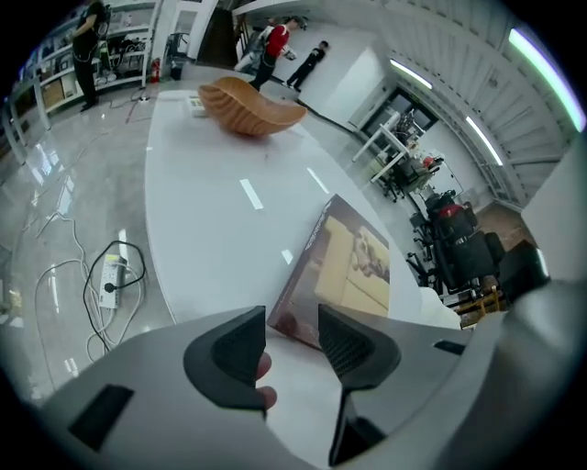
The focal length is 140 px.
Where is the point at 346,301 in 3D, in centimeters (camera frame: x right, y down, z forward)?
(6.5, 7.9, 15.3)

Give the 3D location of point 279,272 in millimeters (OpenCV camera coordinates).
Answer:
(-17, 45, 168)

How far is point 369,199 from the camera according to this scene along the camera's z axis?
63.43 inches

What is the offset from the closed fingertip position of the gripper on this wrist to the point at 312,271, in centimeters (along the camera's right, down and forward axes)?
(1.4, -1.4, 4.2)

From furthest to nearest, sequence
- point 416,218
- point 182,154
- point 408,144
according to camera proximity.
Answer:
point 416,218
point 408,144
point 182,154

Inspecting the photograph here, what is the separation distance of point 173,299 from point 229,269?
0.065 metres

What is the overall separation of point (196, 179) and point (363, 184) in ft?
6.928

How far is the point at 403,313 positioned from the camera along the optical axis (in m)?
0.252

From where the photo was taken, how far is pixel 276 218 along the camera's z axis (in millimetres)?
204

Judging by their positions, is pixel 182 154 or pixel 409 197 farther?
pixel 409 197

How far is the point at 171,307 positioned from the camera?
3.84 inches

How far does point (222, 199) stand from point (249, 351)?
0.571 ft

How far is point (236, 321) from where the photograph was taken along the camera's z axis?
0.070 metres

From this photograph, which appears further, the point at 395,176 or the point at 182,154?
the point at 395,176

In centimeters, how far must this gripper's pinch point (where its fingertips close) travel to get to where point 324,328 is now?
3.1

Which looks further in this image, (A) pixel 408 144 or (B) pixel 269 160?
(A) pixel 408 144

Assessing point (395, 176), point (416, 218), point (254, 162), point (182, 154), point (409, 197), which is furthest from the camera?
point (409, 197)

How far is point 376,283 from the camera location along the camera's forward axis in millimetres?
193

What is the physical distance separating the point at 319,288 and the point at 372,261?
0.125 metres

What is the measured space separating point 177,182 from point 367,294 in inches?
12.10

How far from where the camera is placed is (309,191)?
10.81 inches

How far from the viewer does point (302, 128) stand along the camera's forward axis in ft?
1.518

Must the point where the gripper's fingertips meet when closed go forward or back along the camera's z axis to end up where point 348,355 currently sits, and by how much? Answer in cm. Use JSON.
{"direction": "back", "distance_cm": 4.7}

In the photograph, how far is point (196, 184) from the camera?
164 mm

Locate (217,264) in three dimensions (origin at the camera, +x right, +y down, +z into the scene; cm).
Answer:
(-8.1, 3.1, 13.8)

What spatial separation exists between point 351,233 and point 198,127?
373 millimetres

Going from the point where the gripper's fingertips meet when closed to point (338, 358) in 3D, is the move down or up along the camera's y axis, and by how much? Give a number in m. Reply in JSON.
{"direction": "down", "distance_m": 0.023}
